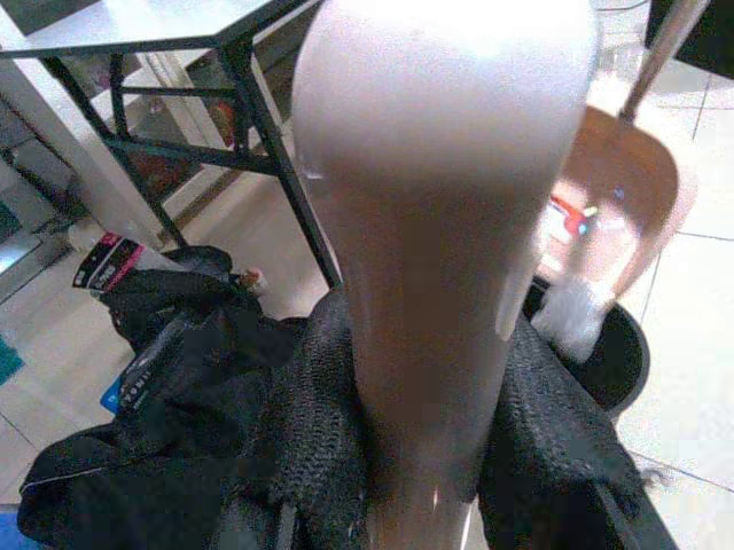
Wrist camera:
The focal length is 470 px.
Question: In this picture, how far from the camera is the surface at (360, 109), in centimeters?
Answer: around 6.2cm

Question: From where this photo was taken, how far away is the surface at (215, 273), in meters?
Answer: around 1.073m

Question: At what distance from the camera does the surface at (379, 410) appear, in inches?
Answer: around 2.5in

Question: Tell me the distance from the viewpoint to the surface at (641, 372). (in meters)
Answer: around 0.620m

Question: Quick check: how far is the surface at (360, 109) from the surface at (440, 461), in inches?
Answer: around 1.9in

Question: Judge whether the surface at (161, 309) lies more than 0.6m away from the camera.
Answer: yes

